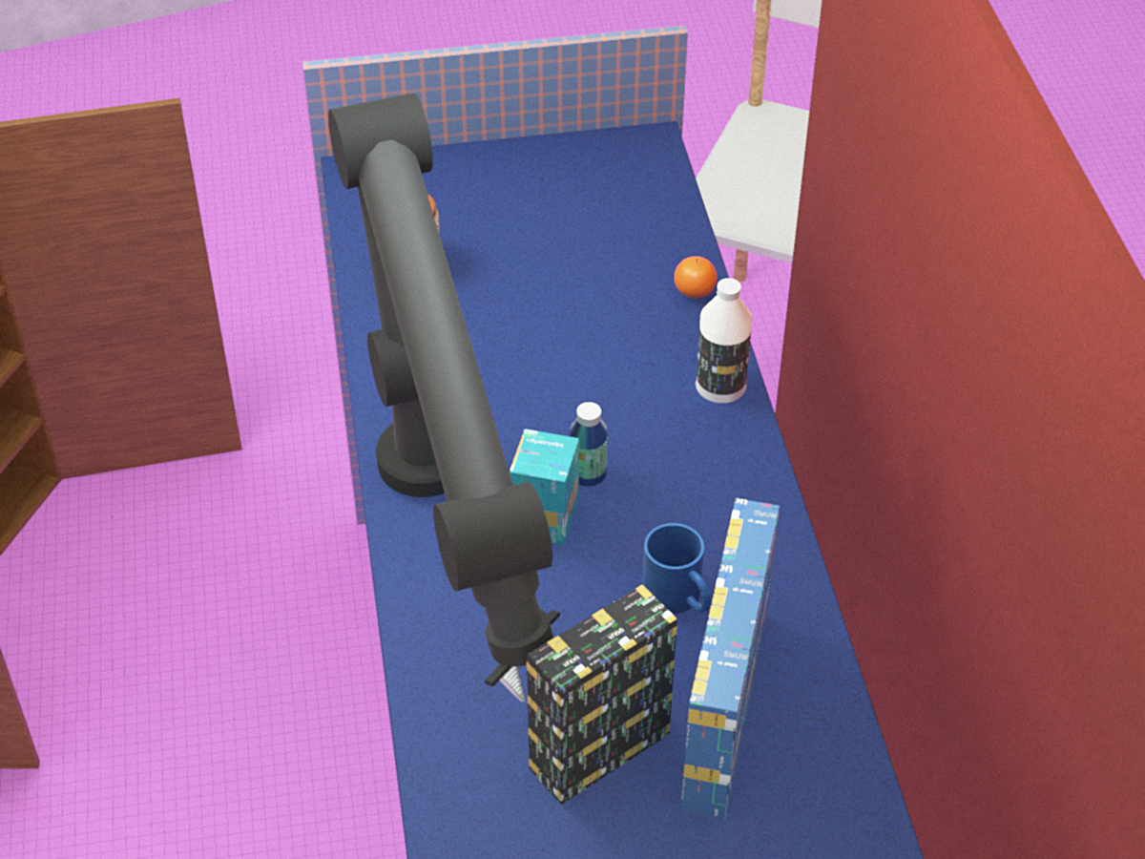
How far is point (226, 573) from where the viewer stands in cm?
353.6

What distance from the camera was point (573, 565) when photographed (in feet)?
7.947

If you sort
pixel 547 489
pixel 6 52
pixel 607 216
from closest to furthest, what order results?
pixel 547 489, pixel 607 216, pixel 6 52

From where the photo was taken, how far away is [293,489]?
3.680 meters

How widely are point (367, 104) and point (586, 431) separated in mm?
501

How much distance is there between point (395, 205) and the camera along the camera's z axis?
219.4 centimetres

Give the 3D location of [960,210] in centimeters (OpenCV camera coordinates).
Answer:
(49.1, -27.7, 243.5)

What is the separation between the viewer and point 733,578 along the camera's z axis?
2.144 m

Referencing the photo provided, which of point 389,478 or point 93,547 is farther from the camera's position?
point 93,547

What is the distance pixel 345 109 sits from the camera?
2.251 metres

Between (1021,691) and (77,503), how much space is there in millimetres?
1954

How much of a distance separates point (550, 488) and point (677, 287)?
19.78 inches

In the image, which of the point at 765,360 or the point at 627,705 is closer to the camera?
the point at 627,705

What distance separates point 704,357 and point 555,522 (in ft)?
1.093

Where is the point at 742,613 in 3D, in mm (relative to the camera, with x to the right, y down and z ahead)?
(187, 202, 2110)

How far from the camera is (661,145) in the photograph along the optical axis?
3.012m

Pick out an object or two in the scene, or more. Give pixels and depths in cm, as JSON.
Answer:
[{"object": "bottle", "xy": [591, 444], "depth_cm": 245.7}, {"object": "mug", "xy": [676, 568], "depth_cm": 230.7}]

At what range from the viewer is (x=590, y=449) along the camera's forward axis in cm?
246.3
